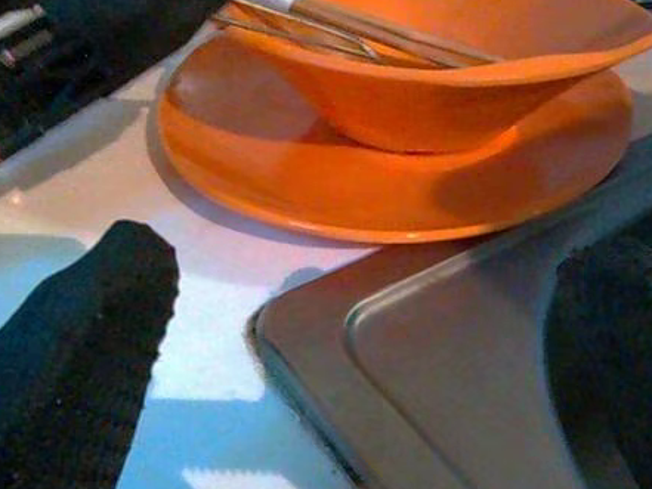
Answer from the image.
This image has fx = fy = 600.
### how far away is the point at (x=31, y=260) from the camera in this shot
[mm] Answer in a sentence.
The distance between the camera and the point at (x=31, y=260) comes out to 217 mm.

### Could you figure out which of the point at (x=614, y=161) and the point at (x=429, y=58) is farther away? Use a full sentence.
Depth comparison of the point at (x=614, y=161) and the point at (x=429, y=58): the farther is the point at (x=429, y=58).

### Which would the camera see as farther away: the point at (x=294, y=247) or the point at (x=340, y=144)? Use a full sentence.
Comparing the point at (x=340, y=144) and the point at (x=294, y=247), the more distant object is the point at (x=340, y=144).

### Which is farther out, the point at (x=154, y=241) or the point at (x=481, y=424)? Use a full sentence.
Of the two, the point at (x=154, y=241) and the point at (x=481, y=424), the farther is the point at (x=481, y=424).

